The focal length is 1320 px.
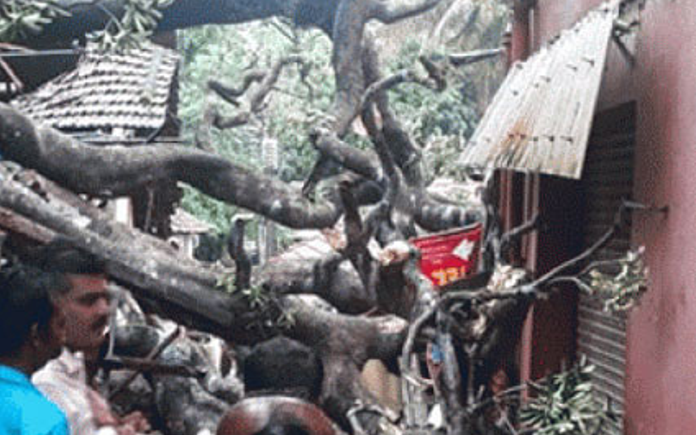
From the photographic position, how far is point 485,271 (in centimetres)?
842

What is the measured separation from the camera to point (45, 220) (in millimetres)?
10226

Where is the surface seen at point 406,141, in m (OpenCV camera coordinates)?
(0.50, -0.65, 11.70)

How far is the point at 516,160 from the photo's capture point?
6.74m

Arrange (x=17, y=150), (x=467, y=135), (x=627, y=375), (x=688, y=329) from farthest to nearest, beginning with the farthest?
(x=467, y=135), (x=17, y=150), (x=627, y=375), (x=688, y=329)

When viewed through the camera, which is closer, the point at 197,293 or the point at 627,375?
the point at 627,375

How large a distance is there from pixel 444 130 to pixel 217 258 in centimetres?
686

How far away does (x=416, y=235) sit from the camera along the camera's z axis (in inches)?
450

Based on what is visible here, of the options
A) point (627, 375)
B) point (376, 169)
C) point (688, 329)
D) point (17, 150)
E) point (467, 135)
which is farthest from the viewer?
point (467, 135)

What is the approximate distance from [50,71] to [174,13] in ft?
15.4

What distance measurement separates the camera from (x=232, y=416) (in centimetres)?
261

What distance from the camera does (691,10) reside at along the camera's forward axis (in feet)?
20.4

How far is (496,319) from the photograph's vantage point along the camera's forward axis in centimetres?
826

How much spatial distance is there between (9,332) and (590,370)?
180 inches

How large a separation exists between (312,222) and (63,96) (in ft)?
19.3

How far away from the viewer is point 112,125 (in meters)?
14.8

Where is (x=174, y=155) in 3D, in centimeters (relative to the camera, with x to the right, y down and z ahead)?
(-144, -52, 1100)

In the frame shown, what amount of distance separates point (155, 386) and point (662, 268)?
6.57 meters

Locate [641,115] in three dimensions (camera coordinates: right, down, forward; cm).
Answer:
(147, -50, 693)

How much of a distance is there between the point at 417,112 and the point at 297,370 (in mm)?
16896

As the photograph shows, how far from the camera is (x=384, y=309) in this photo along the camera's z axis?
31.2 ft

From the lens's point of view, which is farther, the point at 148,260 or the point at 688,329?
the point at 148,260

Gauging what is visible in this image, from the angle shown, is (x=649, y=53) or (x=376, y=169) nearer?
(x=649, y=53)
